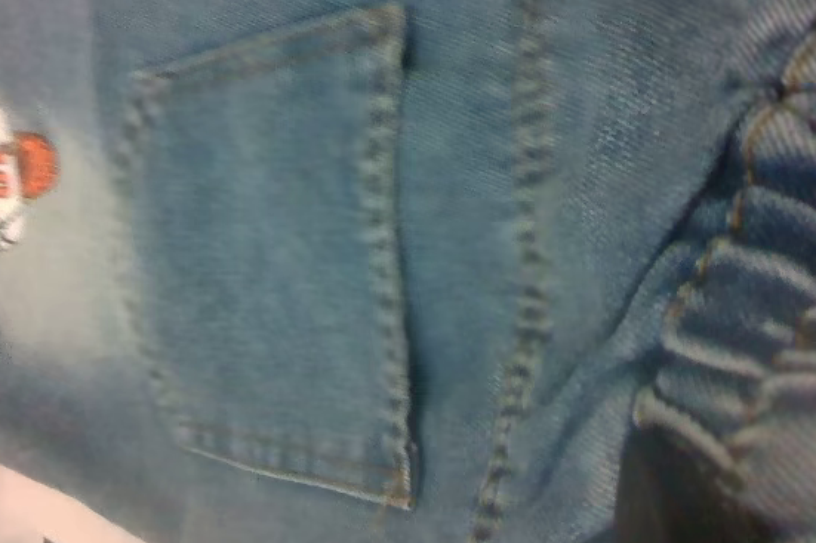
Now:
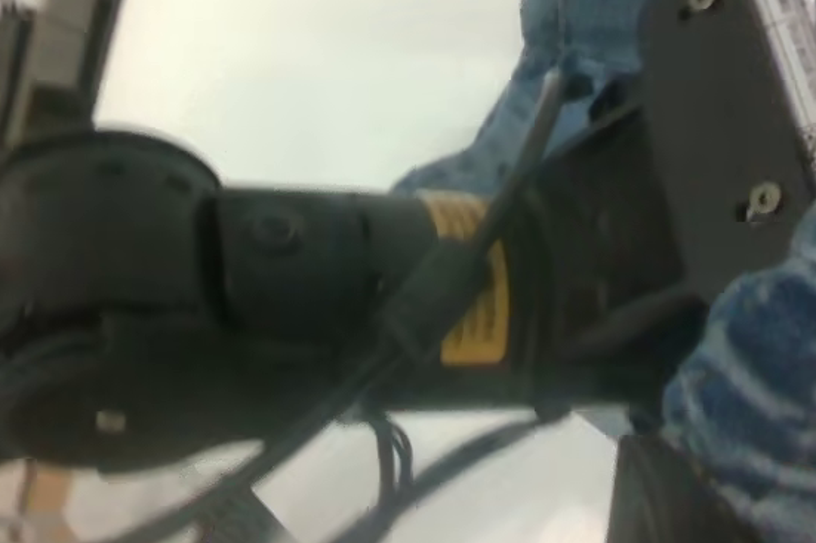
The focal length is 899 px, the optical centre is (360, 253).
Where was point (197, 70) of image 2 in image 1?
out of view
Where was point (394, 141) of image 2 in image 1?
out of view
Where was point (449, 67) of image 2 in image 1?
out of view
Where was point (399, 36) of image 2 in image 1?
out of view
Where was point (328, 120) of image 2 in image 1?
out of view
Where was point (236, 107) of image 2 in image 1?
out of view
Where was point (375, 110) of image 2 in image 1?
out of view
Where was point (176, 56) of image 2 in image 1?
out of view
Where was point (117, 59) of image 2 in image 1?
out of view
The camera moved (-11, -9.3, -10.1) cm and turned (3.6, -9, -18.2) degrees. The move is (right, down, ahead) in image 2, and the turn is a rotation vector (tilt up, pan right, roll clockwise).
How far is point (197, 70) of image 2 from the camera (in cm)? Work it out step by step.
Same point in image 1: out of view, so can't triangulate
Depth ≈ 73.5 cm
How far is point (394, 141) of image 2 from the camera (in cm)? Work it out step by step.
Same point in image 1: out of view, so can't triangulate
Depth ≈ 50.6 cm
